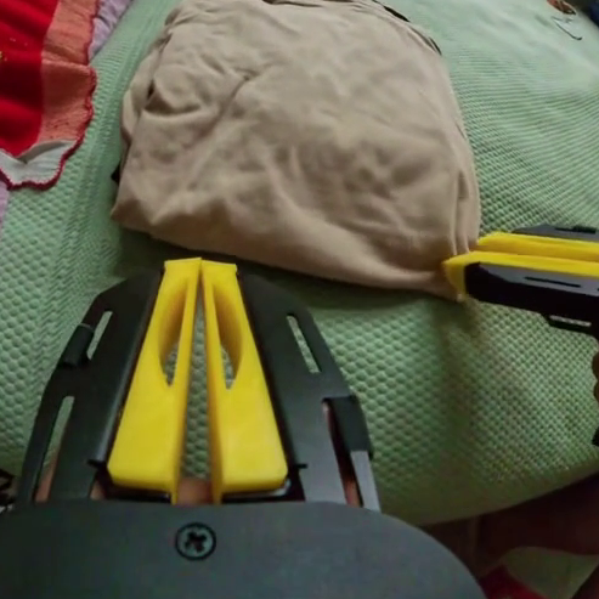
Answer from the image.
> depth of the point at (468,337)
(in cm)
Approx. 31.1 centimetres.
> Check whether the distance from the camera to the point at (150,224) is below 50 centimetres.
Yes.
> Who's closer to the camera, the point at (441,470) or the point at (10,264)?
The point at (10,264).
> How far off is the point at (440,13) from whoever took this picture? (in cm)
Approx. 51.6 centimetres.
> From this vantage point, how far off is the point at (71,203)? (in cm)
Approx. 25.1 centimetres.
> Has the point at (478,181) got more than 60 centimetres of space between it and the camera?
No.
